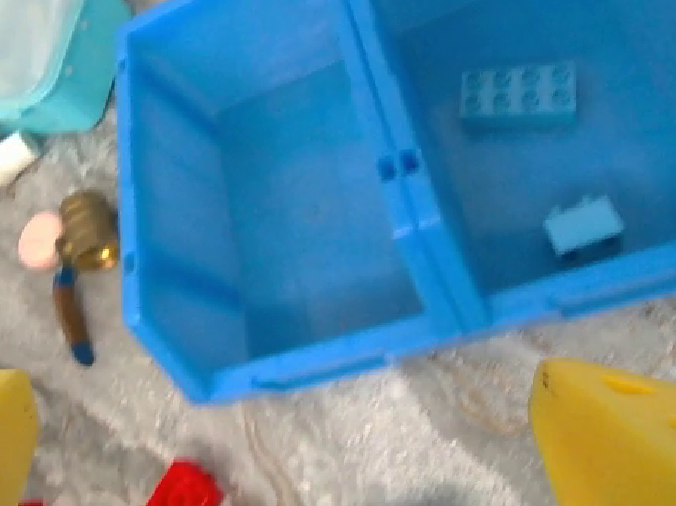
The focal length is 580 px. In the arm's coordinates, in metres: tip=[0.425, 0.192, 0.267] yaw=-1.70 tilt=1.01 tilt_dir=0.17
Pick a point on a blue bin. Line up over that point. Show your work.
Blue bin: pixel (245, 368)
Spot straight below the gripper: (493, 451)
Error right in the picture ~ -0.111 m
Error up in the picture ~ 0.043 m
Picture right, in the arm's axes = (cos(yaw), sin(yaw)) = (cos(-1.70), sin(-1.70)) = (-0.129, -0.992)
Picture up, in the arm's axes = (-sin(yaw), cos(yaw)) = (0.992, -0.129)
Move = error right * picture right + error up * picture up = -0.111 * (-0.129, -0.992) + 0.043 * (0.992, -0.129) = (0.057, 0.105) m
Target = tip + move = (0.425, 0.192) + (0.057, 0.105) = (0.482, 0.297) m
Distance to move = sqrt(0.057**2 + 0.105**2) = 0.119 m
Lined up already (within 0.02 m)? 0.119 >= 0.02, so no
